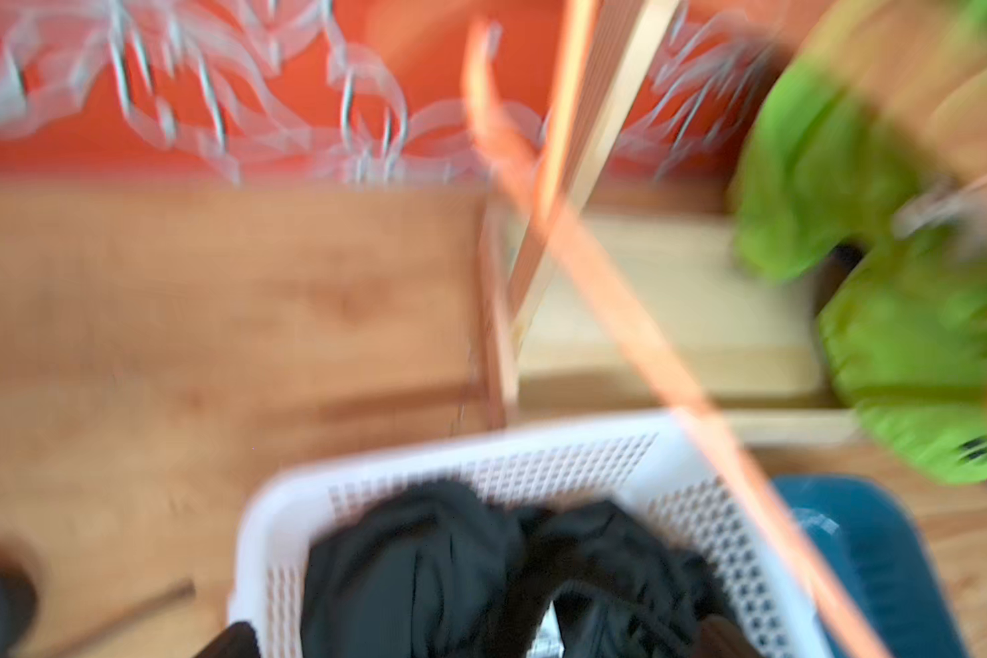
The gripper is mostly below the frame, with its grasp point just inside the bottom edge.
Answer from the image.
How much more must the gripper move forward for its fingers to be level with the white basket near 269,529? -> Approximately 14.5 cm.
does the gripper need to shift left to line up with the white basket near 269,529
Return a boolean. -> true
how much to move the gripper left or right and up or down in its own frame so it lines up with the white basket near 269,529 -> Left: 12.4 cm; down: 10.6 cm.
